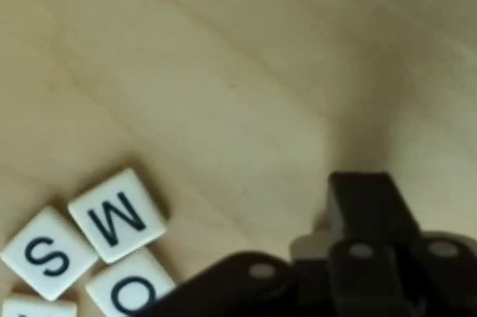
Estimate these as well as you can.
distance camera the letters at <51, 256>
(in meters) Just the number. 0.175
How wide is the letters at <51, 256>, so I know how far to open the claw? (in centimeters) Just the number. 1.9
